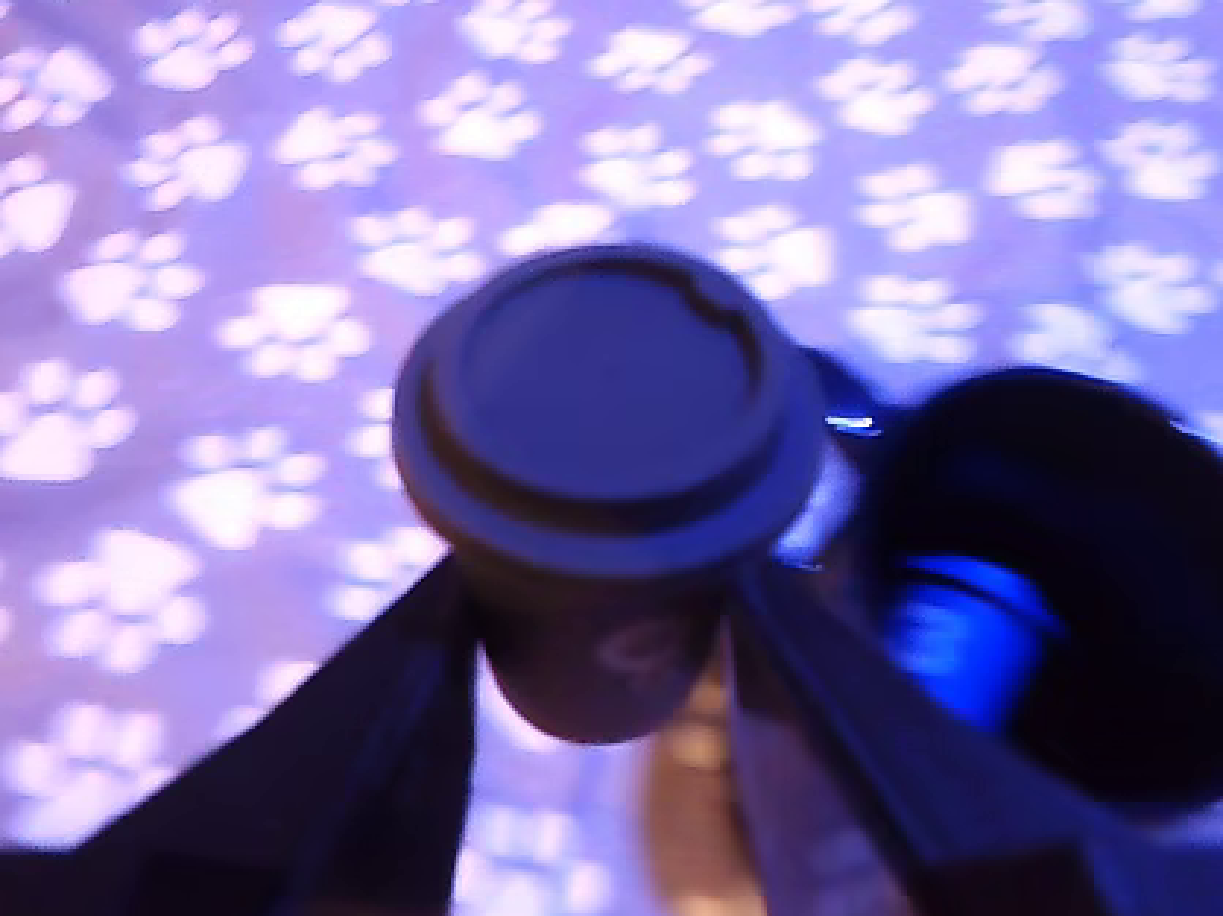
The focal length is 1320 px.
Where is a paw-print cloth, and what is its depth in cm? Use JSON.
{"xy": [182, 171], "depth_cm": 36.6}
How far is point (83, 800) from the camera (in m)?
0.270
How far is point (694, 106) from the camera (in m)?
0.402
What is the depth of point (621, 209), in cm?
37.6
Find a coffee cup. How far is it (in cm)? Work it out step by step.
Position in the image: (607, 405)
Edge pixels: (527, 260), (710, 640)
Apparent size = sqrt((710 - 527)**2 + (640 - 260)**2) = 422 px
Actual size ~ 3.7 cm
Depth = focal length * actual size / apparent size = 1320 * 3.7 / 422 = 11.6 cm
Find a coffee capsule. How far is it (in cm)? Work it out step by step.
Position in the image: (966, 645)
Edge pixels: (900, 595), (1035, 671)
Apparent size = sqrt((1035 - 900)**2 + (671 - 595)**2) = 155 px
Actual size ~ 3.2 cm
Depth = focal length * actual size / apparent size = 1320 * 3.2 / 155 = 27.3 cm
